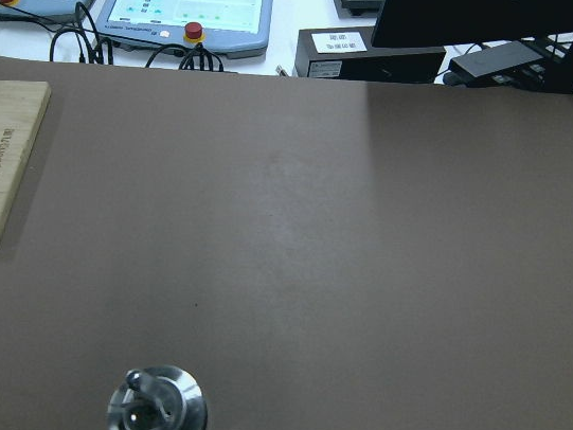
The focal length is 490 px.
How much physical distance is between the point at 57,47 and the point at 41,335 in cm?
56.4

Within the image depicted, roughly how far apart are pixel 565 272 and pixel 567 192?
0.382ft

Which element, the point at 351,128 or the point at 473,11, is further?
the point at 473,11

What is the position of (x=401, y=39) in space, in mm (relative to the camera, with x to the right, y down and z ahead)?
(157, -240, 676)

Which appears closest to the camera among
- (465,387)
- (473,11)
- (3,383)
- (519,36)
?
(3,383)

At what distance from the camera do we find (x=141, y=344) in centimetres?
43.9

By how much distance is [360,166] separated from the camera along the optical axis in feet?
1.924

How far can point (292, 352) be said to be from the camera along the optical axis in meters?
0.449

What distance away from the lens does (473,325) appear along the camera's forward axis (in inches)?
18.97

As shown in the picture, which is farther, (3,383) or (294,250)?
(294,250)

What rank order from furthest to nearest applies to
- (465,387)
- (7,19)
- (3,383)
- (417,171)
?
(7,19) > (417,171) > (465,387) > (3,383)

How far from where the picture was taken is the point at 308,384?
1.421ft

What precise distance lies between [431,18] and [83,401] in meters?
0.608

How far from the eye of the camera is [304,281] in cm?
49.2

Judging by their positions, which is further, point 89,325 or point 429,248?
point 429,248

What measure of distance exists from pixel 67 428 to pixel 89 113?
0.367m

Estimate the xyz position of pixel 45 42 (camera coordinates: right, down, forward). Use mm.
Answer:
(-409, -292, 812)

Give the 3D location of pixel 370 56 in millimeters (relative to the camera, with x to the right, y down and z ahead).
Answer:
(130, -246, 766)

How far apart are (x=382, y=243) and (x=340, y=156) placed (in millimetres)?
126

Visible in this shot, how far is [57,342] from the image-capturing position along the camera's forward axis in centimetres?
43.2

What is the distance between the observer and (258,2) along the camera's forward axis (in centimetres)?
88.9

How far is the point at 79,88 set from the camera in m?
0.618

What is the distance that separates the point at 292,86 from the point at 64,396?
455 millimetres
